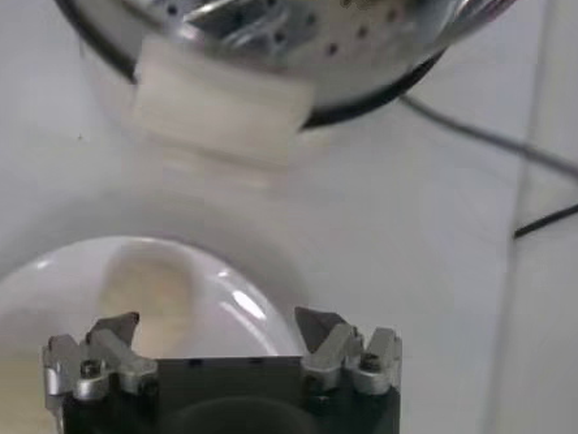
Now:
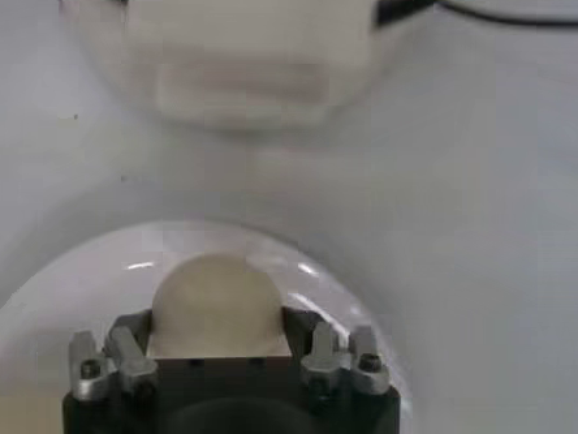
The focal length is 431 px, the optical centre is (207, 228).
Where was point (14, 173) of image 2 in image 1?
[19, 177]
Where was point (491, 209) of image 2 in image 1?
[408, 267]
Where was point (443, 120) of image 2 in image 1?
[382, 188]
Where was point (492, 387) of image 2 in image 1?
hidden
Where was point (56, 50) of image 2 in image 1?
[71, 76]
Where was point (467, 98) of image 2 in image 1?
[405, 173]
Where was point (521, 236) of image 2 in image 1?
[428, 293]
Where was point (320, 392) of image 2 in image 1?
on the gripper
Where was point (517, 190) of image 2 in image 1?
[431, 255]
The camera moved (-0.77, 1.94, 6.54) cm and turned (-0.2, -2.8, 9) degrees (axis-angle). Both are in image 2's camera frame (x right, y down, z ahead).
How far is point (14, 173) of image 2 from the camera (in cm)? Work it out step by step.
In image 1: (19, 177)
Lens distortion: small
Without the rotation = (19, 177) rotated by (0.2, 2.8, -9) degrees = (38, 204)
Shift in y = 204 − 173 = 31 px
Pixels from centre = 204 − 228 = -24 px
Depth = (focal length × move down − pixels from centre × move ahead) / shift = (431 × 1.94 − (-24) × 6.54) / 31 = (836.14 − (-156.96)) / 31 = 993.1 / 31 = 32.0 cm
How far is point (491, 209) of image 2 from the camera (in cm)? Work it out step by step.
In image 1: (408, 267)
Lens distortion: small
Without the rotation = (408, 267) rotated by (0.2, 2.8, -9) degrees = (438, 232)
Shift in x = 438 − 491 = -53 px
Pixels from centre = 438 − 207 = 231 px
Depth = (focal length × move right − pixels from centre × move ahead) / shift = (431 × (-0.77) − 231 × 6.54) / (-53) = (-331.87 − 1510.74) / (-53) = -1842.61 / (-53) = 34.8 cm
